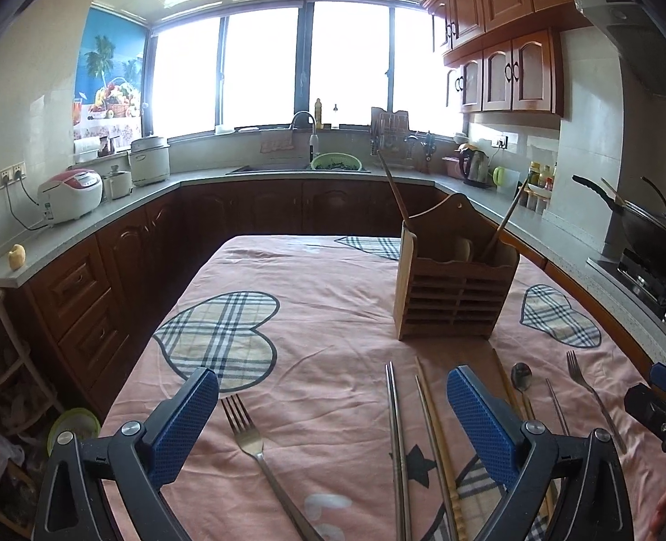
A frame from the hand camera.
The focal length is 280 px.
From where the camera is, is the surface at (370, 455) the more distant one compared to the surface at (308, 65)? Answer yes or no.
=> no
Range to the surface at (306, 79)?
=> approximately 1.75 metres
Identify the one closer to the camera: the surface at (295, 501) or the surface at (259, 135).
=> the surface at (295, 501)
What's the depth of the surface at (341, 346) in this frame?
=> approximately 0.35 metres
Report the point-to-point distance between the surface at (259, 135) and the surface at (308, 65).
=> approximately 0.68 metres
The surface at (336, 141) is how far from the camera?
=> approximately 1.87 metres
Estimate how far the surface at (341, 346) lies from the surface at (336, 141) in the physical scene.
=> approximately 1.84 metres
